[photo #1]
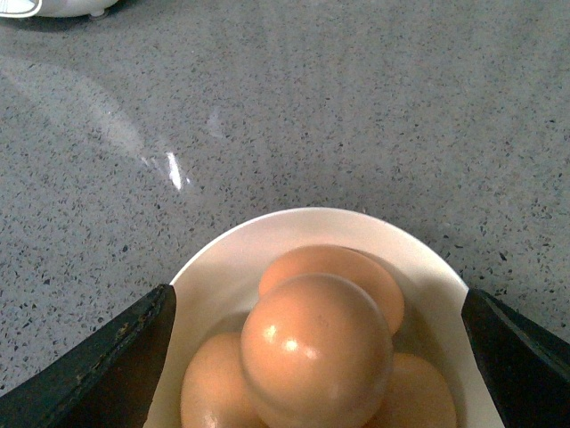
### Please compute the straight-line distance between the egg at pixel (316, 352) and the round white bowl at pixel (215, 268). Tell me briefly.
Roughly 6.6 cm in a straight line.

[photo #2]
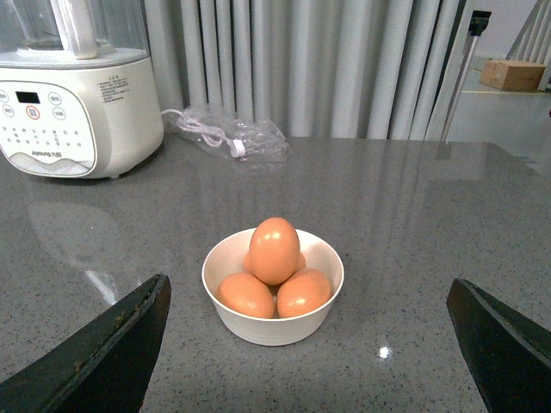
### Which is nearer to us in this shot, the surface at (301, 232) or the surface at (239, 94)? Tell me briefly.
The surface at (301, 232), by the look of it.

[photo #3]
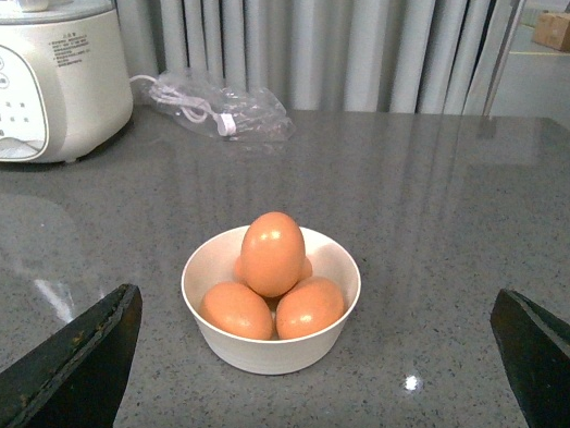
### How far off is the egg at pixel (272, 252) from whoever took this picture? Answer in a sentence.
The egg at pixel (272, 252) sits about 27.7 cm away.

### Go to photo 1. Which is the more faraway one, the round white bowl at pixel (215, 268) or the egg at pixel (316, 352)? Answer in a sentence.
The round white bowl is further away.

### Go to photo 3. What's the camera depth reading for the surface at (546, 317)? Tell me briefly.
About 8.9 cm.

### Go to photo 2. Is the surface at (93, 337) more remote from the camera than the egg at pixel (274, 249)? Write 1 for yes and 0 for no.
0

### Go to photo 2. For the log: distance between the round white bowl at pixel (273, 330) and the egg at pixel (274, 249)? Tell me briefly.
Roughly 6.2 cm.

